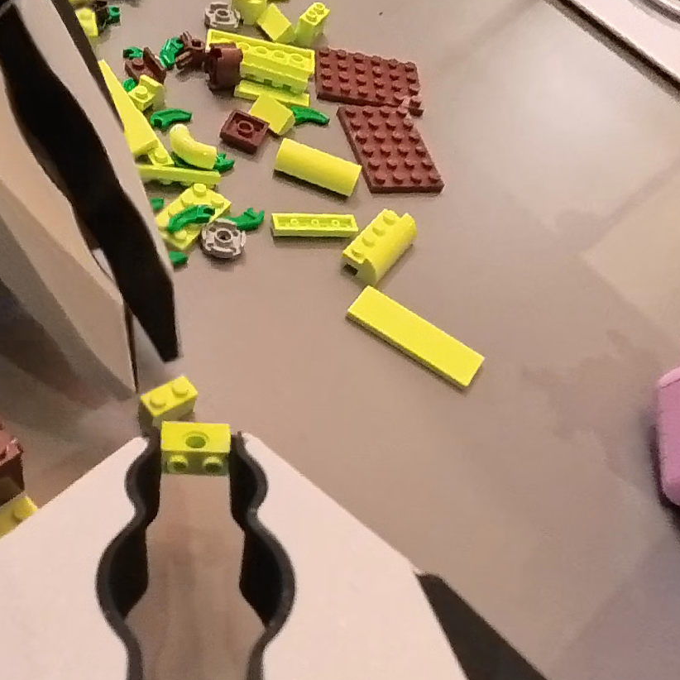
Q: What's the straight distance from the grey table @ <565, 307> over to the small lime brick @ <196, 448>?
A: 7.2 inches
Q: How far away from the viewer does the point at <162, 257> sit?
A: 7.6 inches
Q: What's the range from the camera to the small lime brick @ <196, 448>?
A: 5.9 inches
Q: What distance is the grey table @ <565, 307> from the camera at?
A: 11.3 inches
